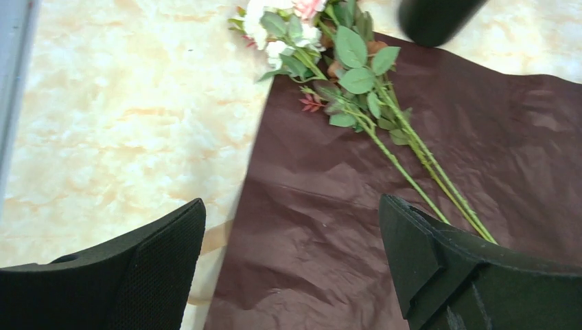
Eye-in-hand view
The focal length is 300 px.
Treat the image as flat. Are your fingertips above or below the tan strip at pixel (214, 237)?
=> Above.
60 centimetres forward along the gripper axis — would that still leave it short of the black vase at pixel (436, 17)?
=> Nope.
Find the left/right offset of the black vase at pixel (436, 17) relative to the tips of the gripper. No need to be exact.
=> Right 19 centimetres.
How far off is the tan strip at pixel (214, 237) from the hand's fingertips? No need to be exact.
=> 24 centimetres.
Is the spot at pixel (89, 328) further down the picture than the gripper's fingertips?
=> Yep.
